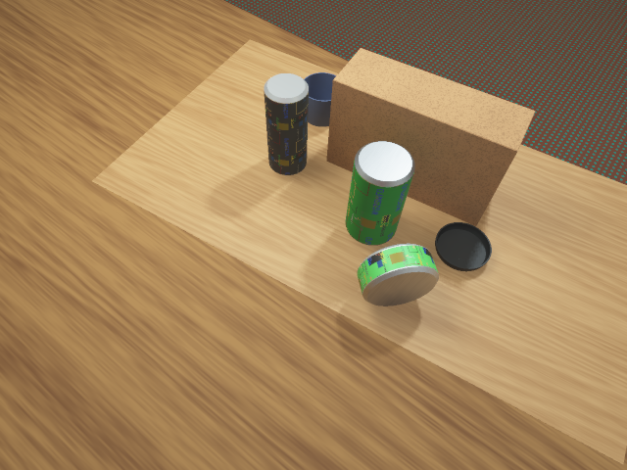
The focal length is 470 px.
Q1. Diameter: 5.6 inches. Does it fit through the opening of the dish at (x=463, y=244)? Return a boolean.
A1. false

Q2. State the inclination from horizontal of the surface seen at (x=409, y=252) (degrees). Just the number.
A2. 9

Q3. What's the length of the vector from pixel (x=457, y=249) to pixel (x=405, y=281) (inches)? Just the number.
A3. 5.1

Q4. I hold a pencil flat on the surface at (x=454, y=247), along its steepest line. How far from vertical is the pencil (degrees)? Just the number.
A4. 90

